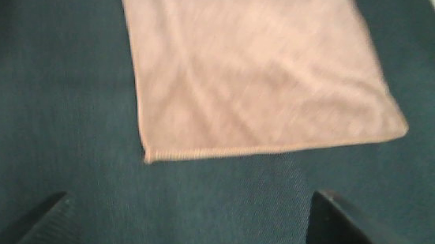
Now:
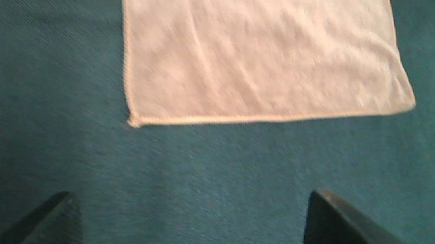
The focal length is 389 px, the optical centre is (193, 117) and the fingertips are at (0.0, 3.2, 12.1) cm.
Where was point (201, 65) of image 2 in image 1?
[202, 108]
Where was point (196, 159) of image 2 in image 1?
[206, 187]
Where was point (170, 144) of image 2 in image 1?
[181, 175]
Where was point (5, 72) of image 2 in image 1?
[41, 125]
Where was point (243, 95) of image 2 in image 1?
[241, 130]
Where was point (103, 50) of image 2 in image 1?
[119, 102]
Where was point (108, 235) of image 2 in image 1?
out of view
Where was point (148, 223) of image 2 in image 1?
out of view
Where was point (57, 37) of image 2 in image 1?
[81, 95]
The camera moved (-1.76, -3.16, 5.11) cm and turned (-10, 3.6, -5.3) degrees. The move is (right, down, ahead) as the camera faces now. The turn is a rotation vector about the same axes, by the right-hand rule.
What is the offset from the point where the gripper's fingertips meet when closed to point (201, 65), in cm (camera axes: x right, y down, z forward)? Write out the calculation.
In image 1: (202, 108)
Lens distortion: small
With the camera's turn undone = (202, 108) rotated by (10, -3.6, 5.3) degrees = (181, 39)
Parallax in y = 39 - 65 = -26 px
Pixels from centre = 39 - 117 = -78 px
Depth = (focal length * move down - pixels from centre * move ahead) / parallax = (389 * (-3.16) - (-78) * 5.11) / (-26) = (-1229.24 - (-398.58)) / (-26) = -830.66 / (-26) = 31.9 cm
Right of the camera = (x - centre x) * depth / focal length = (201 - 193) * 31.9 / 389 = 0.7 cm
Down from the camera = (y - centre y) * depth / focal length = (65 - 117) * 31.9 / 389 = -4.3 cm
Offset = (right, down, depth) - fingertips = (0.7, -4.3, 31.9) - (0.0, 3.2, 12.1) = (0.7, -7.5, 19.8) cm
Would closing now pinch that exact spot? no
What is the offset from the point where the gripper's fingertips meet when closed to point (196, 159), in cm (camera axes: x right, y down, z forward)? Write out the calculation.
In image 1: (206, 187)
Lens distortion: small
With the camera's turn undone = (206, 187) rotated by (10, -3.6, 5.3) degrees = (178, 118)
Parallax in y = 118 - 159 = -41 px
Pixels from centre = 118 - 117 = 1 px
Depth = (focal length * move down - pixels from centre * move ahead) / parallax = (389 * (-3.16) - 1 * 5.11) / (-41) = (-1229.24 - 5.11) / (-41) = -1234.35 / (-41) = 30.1 cm
Right of the camera = (x - centre x) * depth / focal length = (196 - 193) * 30.1 / 389 = 0.2 cm
Down from the camera = (y - centre y) * depth / focal length = (159 - 117) * 30.1 / 389 = 3.2 cm
Offset = (right, down, depth) - fingertips = (0.2, 3.2, 30.1) - (0.0, 3.2, 12.1) = (0.2, 0.0, 18.0) cm
Would closing now pinch that exact spot? no
